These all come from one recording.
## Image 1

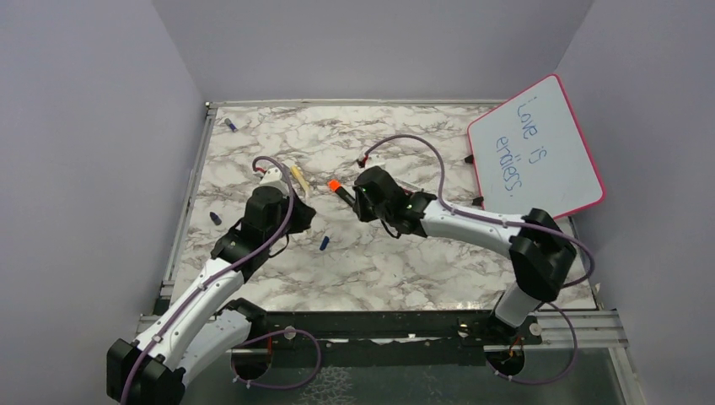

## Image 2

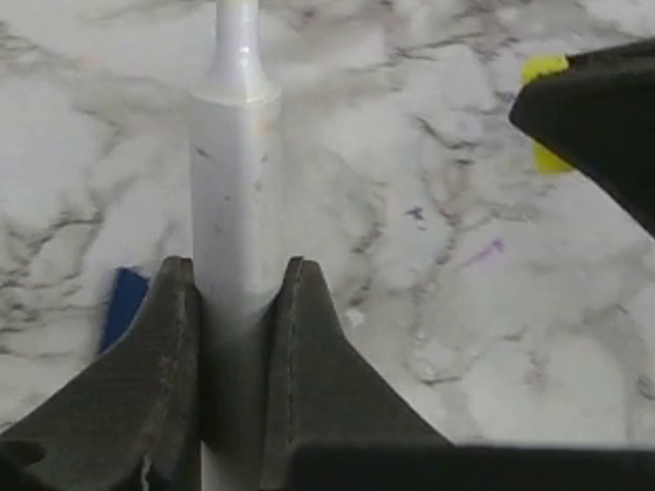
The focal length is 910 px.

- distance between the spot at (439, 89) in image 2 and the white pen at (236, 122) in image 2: 25.1 cm
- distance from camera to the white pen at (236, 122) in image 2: 11.2 cm
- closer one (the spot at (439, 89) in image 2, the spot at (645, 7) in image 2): The spot at (439, 89) in image 2
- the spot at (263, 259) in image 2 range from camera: 12.1 cm
